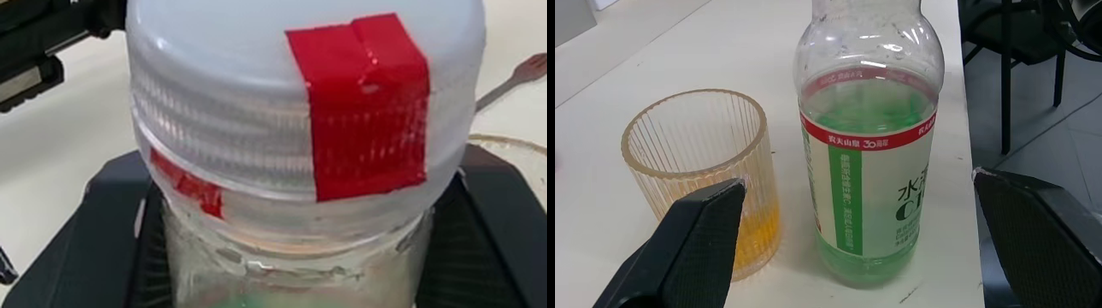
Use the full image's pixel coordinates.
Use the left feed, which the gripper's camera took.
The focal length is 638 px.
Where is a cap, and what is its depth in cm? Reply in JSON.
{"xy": [305, 74], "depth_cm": 5.5}
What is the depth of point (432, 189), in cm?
6.4
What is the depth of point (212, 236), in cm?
6.9
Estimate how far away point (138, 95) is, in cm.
6.6
